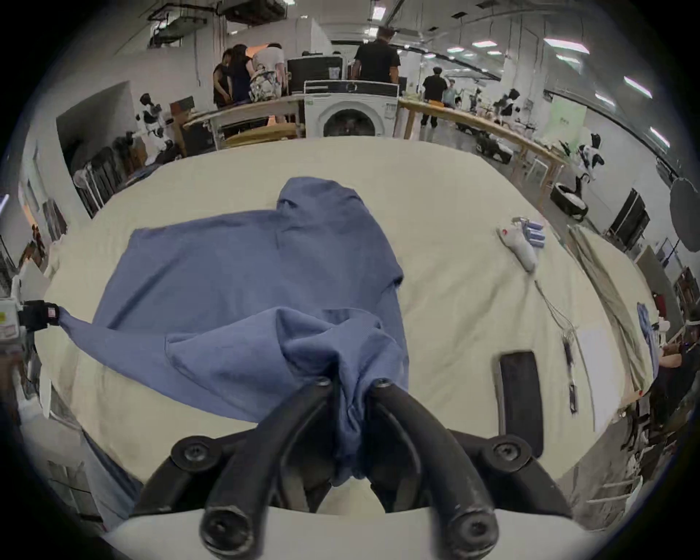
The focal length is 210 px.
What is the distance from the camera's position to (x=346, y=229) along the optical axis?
13.51 inches

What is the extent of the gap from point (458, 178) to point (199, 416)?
83.2cm

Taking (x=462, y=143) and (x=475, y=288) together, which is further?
(x=462, y=143)

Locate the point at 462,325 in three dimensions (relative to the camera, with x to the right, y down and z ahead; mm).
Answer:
(157, 63, 258)

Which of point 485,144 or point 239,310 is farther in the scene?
point 485,144

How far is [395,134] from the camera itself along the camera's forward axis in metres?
1.183

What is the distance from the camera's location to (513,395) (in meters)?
0.184

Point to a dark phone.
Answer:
[519,395]

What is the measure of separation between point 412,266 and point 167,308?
413mm

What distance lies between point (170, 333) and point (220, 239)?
7.74 inches

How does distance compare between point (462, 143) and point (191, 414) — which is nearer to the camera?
point (191, 414)

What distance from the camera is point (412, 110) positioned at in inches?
40.51

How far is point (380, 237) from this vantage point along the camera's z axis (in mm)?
322

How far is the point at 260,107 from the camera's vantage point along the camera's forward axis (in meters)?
1.055

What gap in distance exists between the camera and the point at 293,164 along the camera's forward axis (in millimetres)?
568

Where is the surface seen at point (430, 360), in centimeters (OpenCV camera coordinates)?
(9.8, 9.8, 23.0)

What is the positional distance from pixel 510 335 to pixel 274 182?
610mm

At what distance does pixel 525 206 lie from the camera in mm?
512
